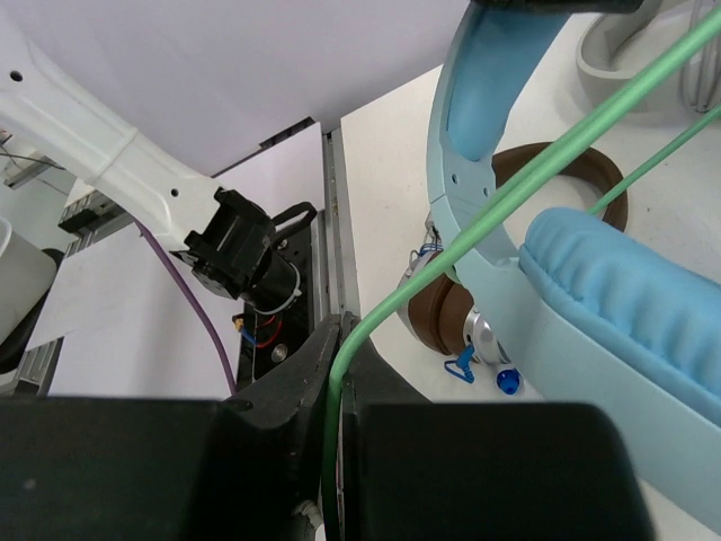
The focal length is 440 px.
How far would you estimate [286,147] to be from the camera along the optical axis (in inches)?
26.74

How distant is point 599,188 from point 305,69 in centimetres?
43.1

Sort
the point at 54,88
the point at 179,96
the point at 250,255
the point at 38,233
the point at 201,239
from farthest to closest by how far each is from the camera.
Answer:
the point at 38,233, the point at 179,96, the point at 250,255, the point at 201,239, the point at 54,88

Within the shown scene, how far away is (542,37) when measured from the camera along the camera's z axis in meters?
0.164

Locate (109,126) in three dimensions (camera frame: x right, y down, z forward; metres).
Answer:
(-0.187, -0.112, 0.325)

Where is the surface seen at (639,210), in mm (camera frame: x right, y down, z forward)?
(227, -55, 357)

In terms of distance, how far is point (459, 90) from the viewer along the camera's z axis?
0.168m

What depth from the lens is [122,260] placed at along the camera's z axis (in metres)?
0.756

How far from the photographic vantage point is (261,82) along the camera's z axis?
0.628 metres

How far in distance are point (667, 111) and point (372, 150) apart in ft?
1.055

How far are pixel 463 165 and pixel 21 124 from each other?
0.300 m

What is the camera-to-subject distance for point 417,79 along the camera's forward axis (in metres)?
0.607

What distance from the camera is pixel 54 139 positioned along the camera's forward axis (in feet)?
0.996

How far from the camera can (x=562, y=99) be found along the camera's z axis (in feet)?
1.504

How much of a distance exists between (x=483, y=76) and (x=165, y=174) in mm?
276

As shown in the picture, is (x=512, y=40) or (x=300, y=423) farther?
(x=512, y=40)

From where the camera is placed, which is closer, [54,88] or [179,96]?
[54,88]
